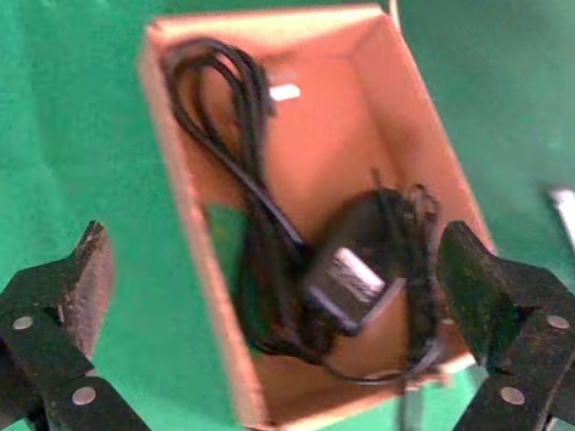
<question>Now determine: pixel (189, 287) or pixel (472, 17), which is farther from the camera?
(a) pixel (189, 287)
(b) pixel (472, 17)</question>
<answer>(b) pixel (472, 17)</answer>
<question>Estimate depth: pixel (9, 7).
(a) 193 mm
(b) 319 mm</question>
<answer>(b) 319 mm</answer>
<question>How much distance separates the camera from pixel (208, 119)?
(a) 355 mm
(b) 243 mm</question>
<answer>(a) 355 mm</answer>
